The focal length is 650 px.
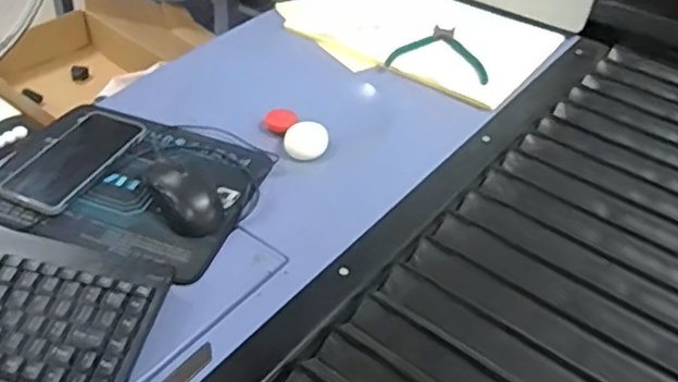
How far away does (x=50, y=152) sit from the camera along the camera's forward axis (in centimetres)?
64.5

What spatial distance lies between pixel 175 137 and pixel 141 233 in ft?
0.503

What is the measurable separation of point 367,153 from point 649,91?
1.310 feet

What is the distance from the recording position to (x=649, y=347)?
1.930ft

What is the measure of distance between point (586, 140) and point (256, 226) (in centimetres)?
41.2

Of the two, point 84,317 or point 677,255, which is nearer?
point 84,317

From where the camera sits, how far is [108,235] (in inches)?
22.76

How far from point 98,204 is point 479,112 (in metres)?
0.456

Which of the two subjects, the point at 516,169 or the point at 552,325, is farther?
the point at 516,169

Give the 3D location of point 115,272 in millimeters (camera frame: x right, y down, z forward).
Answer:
(-189, 69, 524)

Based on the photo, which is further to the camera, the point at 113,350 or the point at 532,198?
the point at 532,198

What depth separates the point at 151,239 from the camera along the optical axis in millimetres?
580

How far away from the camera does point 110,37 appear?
54.57 inches

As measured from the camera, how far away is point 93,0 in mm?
1383

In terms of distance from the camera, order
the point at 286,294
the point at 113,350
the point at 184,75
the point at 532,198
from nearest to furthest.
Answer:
the point at 113,350 < the point at 286,294 < the point at 532,198 < the point at 184,75

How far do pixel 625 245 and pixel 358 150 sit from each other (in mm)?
277

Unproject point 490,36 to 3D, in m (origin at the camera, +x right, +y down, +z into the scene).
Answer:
(0.201, -0.211, 0.953)

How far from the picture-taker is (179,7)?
161.2cm

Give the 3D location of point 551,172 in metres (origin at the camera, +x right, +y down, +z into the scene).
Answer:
(0.222, -0.018, 0.748)

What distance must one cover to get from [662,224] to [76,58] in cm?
111.4

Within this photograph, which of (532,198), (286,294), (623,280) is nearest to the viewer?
(286,294)

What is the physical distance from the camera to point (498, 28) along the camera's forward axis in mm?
979

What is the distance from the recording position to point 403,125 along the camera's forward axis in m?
0.765
